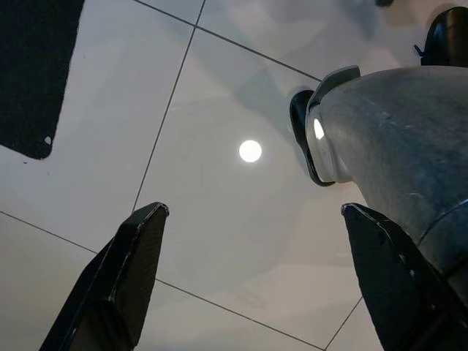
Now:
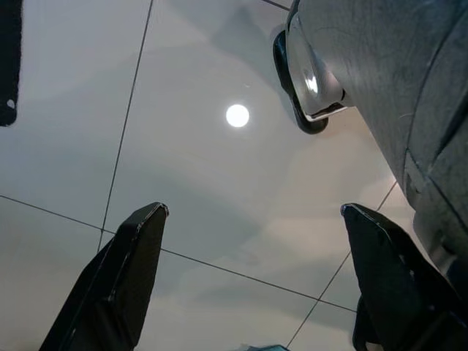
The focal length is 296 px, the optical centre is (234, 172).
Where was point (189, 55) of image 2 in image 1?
[212, 107]
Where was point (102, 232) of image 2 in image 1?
hidden
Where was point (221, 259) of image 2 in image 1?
[228, 301]
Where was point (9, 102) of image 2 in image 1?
[47, 138]
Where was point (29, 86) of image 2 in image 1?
[66, 126]
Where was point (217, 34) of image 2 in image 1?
[239, 90]
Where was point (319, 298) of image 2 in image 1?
[324, 349]
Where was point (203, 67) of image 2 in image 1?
[224, 118]
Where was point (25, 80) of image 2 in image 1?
[64, 120]
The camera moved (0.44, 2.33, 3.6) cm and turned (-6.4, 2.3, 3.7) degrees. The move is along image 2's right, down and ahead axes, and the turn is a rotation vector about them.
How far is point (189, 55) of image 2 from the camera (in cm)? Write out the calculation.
Same point in image 1: (212, 107)
Lens distortion: small
Without the rotation = (212, 107) rotated by (6.4, -2.3, -3.7) degrees = (194, 73)
Disparity in y = 73 - 55 = 18 px
Pixels from centre = 73 - 172 = -99 px
Depth = (focal length * move down - pixels from centre * move ahead) / disparity = (296 * 2.33 - (-99) * 3.6) / 18 = (689.68 - (-356.4)) / 18 = 1046.08 / 18 = 58.1 cm
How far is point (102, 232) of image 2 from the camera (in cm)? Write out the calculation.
Same point in image 1: hidden, so can't triangulate
Depth by eye ~ 75.7 cm
